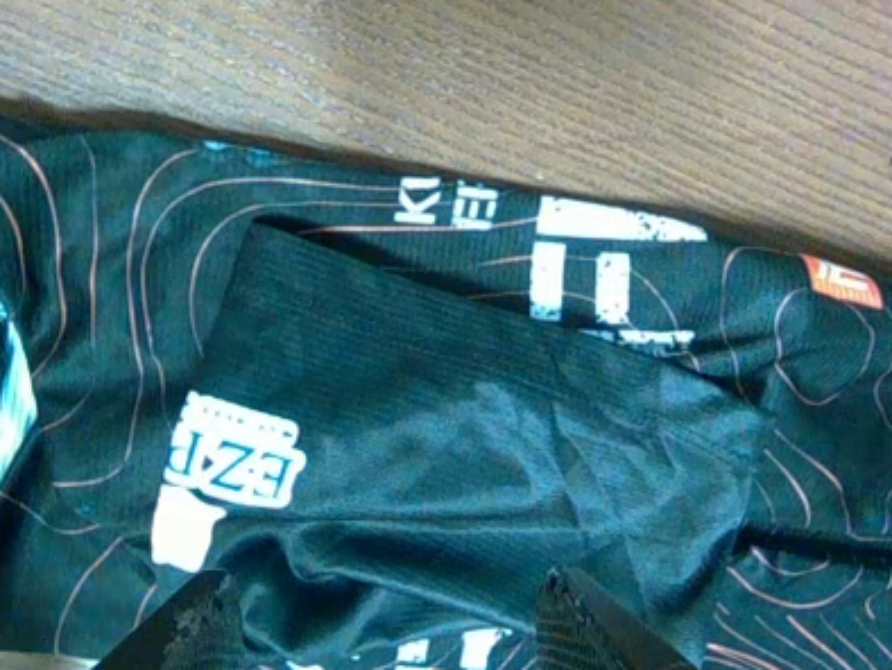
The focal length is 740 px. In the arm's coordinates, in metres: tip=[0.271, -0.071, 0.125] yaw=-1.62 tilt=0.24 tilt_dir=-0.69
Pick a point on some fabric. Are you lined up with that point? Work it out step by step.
Fabric: at (886, 417)
Going straight down, the gripper lands at: (328, 360)
Error right in the image ≈ 0.191 m
Error up in the image ≈ -0.029 m
Image right, in the arm's axes = (cos(yaw), sin(yaw)) = (cos(-1.62), sin(-1.62)) = (-0.049, -0.999)
Image up, in the arm's axes = (-sin(yaw), cos(yaw)) = (0.999, -0.049)
Move = error right * image right + error up * image up = 0.191 * (-0.049, -0.999) + (-0.029) * (0.999, -0.049) = (-0.038, -0.189) m
New position = tip + move = (0.271, -0.071) + (-0.038, -0.189) = (0.233, -0.260) m
Length of the move = sqrt((-0.038)^2 + (-0.189)^2) = 0.193 m
Lined up (within 0.02 m)? 0.193 >= 0.02, so no
